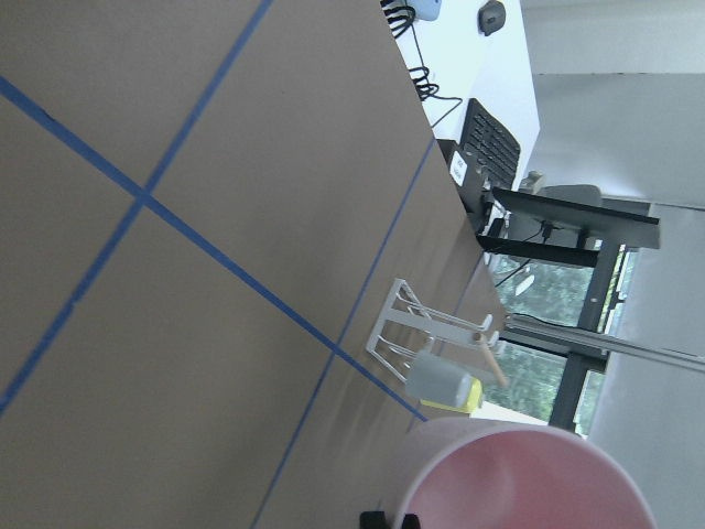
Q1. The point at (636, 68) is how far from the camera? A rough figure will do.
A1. approx. 209 cm

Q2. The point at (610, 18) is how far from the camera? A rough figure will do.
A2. approx. 221 cm

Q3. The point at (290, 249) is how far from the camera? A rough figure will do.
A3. approx. 61 cm

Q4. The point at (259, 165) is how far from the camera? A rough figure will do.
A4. approx. 54 cm

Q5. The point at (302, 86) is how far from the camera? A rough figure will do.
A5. approx. 57 cm

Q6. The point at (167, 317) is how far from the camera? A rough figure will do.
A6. approx. 48 cm

